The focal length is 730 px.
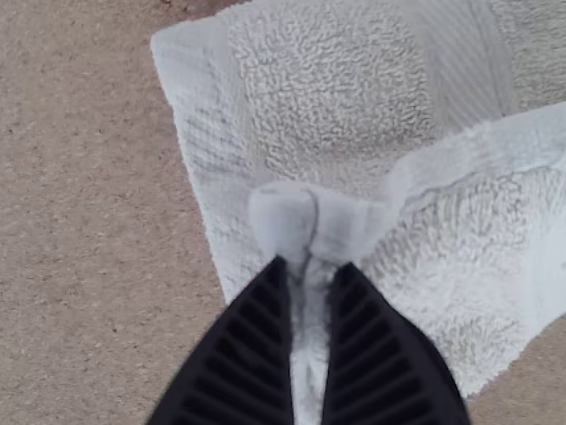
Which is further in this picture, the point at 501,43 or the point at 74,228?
the point at 74,228

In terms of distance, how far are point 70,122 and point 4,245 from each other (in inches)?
1.70

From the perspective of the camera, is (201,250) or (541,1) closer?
(541,1)

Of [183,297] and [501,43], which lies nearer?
[501,43]

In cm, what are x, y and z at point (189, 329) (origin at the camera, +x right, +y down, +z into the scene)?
(-2.7, 3.4, 21.1)

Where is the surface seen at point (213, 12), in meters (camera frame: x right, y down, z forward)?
(-0.021, -0.058, 0.206)

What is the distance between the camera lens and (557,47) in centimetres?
18.5

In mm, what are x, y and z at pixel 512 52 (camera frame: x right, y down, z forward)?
(62, -43, 185)

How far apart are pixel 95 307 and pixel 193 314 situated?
3.0 centimetres

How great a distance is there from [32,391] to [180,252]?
67mm

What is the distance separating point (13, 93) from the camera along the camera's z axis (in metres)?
0.21

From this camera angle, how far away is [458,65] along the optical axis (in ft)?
0.61

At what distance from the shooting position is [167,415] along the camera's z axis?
9.3cm

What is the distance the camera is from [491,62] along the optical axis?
18.5 centimetres

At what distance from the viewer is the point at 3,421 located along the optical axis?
212 mm

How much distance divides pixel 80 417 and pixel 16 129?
0.09 meters

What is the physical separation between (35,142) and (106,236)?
3.6cm

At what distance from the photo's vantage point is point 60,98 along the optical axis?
20.7cm

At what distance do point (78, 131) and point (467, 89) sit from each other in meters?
0.11

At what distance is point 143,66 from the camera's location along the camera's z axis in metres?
0.21

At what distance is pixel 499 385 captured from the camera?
8.53 inches
